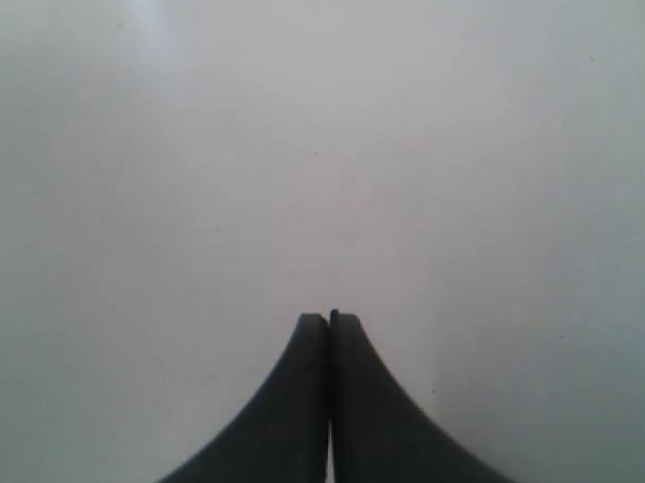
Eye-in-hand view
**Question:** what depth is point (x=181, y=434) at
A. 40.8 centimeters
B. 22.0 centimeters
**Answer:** B

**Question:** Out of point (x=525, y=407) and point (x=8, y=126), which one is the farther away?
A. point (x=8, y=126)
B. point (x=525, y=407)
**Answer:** A

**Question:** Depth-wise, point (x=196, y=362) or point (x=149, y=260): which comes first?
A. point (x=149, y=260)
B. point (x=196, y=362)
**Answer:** B

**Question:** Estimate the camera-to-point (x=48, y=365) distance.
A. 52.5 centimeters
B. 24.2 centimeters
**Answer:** B

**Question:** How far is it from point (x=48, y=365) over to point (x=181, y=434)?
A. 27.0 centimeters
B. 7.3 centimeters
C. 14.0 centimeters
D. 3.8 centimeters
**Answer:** B

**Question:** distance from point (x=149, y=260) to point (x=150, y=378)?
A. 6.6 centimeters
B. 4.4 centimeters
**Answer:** A

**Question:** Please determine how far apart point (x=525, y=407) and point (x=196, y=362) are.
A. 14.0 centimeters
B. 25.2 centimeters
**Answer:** A

